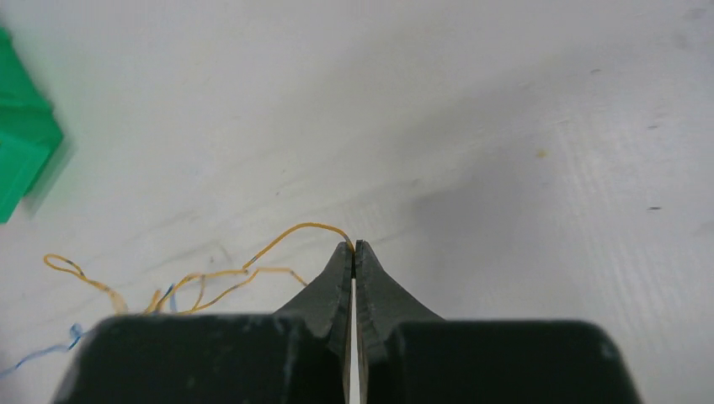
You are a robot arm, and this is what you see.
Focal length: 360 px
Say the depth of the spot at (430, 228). 0.215m
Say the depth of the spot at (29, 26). 0.352m
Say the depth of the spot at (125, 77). 0.308m
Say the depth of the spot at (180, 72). 0.282m
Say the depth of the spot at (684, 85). 0.160m
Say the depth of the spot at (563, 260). 0.188m
